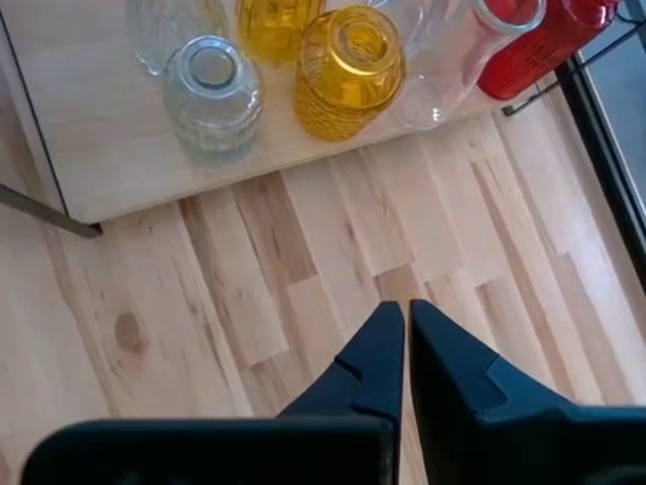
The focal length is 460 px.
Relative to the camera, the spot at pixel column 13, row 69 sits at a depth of 33.9 cm.
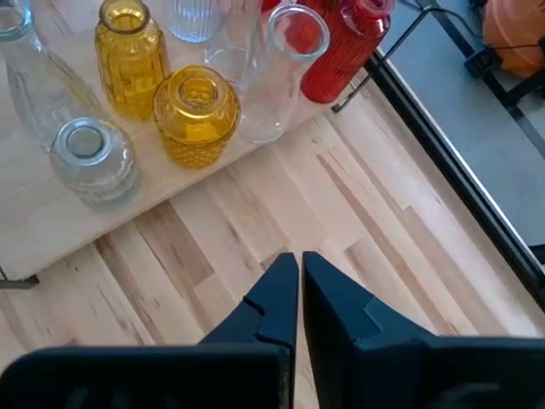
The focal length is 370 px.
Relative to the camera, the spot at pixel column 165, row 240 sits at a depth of 39.0 cm.
